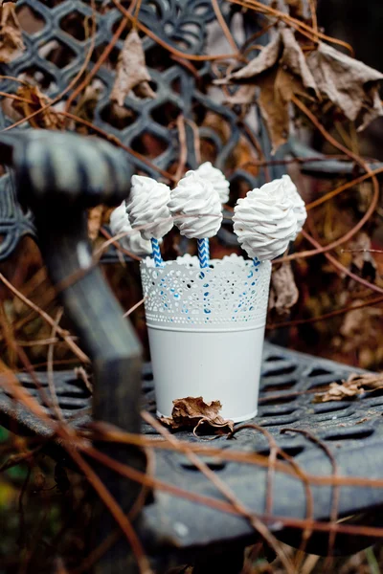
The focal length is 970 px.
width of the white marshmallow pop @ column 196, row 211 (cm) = 3.7
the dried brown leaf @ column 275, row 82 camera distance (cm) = 92.3
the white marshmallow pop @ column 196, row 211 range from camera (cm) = 75.1
